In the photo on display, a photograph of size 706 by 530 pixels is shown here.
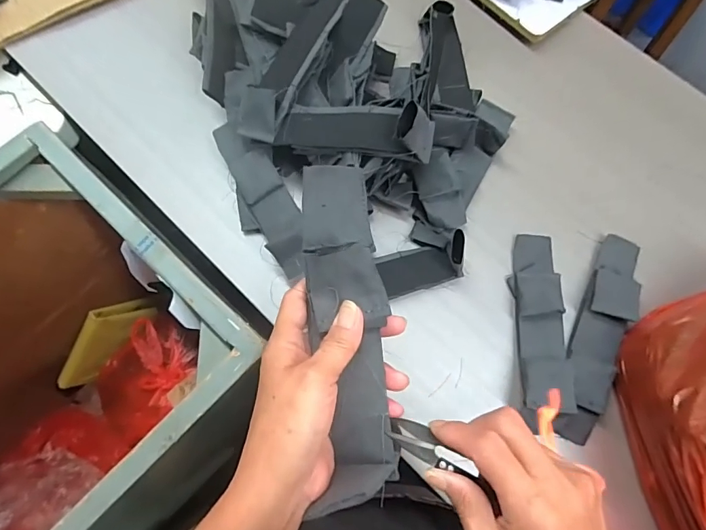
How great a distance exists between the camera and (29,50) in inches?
23.57

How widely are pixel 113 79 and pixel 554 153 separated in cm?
58.7

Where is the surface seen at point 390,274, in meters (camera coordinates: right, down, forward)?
(0.042, 0.011, 0.481)

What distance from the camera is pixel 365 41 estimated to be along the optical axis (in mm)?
523

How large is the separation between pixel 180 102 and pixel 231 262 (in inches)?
8.81

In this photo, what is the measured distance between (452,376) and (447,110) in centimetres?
29.6

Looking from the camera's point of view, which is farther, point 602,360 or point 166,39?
point 166,39

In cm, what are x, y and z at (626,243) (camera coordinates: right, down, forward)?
(32.0, -2.5, 51.2)

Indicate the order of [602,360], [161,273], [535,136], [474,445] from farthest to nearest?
1. [535,136]
2. [161,273]
3. [602,360]
4. [474,445]

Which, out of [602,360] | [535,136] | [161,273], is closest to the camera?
[602,360]

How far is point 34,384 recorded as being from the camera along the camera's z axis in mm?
990

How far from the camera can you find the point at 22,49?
1.963 ft

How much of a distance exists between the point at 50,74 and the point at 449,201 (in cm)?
55.4

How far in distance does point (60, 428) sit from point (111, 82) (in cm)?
101.2

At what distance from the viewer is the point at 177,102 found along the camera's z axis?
0.557 m

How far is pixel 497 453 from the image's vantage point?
0.707 ft

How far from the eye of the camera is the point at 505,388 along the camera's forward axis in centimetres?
46.5

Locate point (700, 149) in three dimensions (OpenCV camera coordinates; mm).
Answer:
(436, -144, 549)

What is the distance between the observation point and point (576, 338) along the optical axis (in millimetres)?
472

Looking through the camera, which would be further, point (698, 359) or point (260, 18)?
point (260, 18)

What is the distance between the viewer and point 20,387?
37.97 inches

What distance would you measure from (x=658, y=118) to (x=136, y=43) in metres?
0.698
